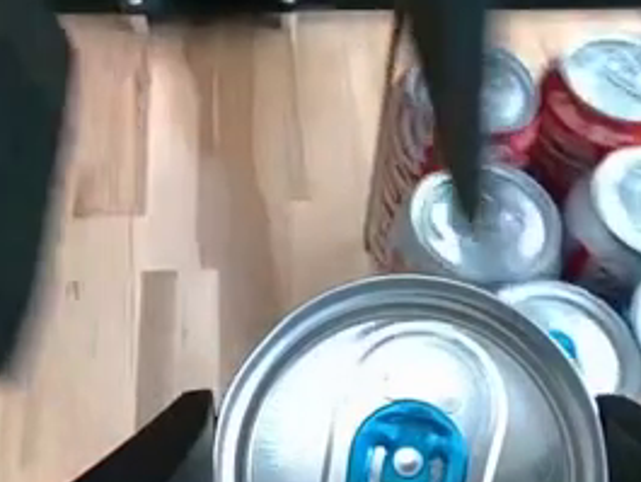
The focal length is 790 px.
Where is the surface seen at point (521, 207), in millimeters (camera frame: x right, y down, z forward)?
(75, -12, 292)

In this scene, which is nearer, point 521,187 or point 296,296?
point 521,187

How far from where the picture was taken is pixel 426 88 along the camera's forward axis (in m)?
0.136

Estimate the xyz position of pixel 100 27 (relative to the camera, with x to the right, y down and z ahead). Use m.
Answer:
(-0.157, -0.151, 0.576)

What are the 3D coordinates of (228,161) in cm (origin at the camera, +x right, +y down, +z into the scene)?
(-5.9, -5.1, 51.4)

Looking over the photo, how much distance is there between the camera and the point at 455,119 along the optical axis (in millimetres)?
125

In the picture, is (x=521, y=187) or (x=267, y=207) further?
(x=267, y=207)

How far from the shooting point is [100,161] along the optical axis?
0.509 meters

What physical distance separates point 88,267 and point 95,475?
40.4 cm

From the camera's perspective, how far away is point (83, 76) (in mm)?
548

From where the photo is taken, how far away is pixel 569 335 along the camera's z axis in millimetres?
249

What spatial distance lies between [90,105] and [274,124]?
123 mm

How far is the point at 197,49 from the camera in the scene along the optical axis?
0.568 m

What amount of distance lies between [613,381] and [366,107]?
0.336 m

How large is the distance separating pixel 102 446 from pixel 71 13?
33.0 centimetres

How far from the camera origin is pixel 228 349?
438mm

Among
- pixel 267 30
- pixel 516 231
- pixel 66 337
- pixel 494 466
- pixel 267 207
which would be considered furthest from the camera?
pixel 267 30

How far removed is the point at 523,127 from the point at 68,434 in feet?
0.901

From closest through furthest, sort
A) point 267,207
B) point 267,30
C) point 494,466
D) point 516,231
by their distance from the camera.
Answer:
point 494,466
point 516,231
point 267,207
point 267,30

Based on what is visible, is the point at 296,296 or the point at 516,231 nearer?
the point at 516,231

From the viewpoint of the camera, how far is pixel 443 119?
4.98 inches

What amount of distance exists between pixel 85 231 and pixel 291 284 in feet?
0.423

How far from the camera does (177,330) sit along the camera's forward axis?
44.4 centimetres
